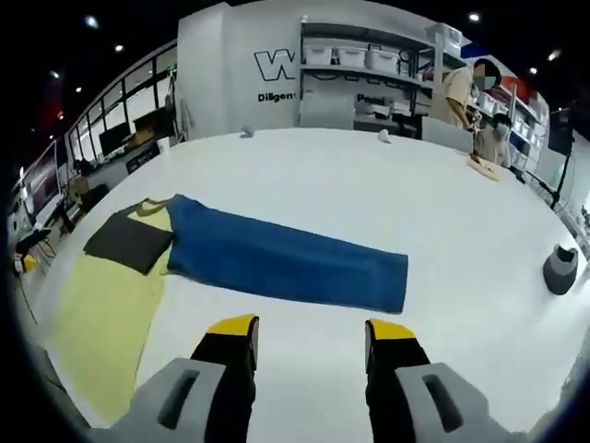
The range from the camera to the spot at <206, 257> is 9 inches.
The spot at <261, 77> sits 75 inches from the camera.
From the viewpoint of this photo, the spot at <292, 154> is 22 inches away.
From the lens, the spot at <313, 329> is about 7 inches away.
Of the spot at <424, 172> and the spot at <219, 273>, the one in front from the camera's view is the spot at <219, 273>.
